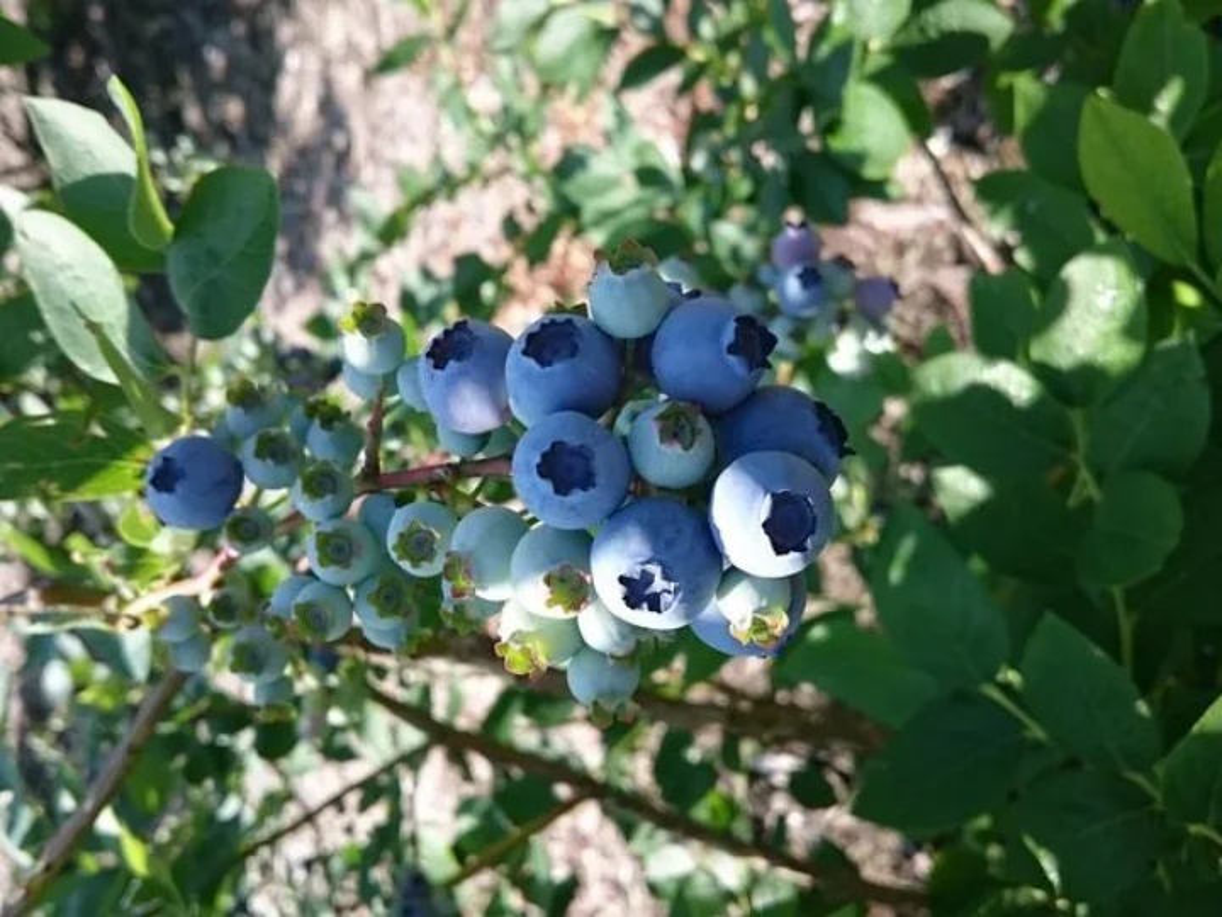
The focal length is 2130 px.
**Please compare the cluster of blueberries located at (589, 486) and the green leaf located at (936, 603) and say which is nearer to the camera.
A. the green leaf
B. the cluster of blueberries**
B. the cluster of blueberries

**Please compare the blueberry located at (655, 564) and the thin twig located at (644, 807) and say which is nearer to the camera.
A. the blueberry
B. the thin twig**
A. the blueberry

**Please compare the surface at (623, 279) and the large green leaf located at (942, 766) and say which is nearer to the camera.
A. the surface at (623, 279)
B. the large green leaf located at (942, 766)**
A. the surface at (623, 279)

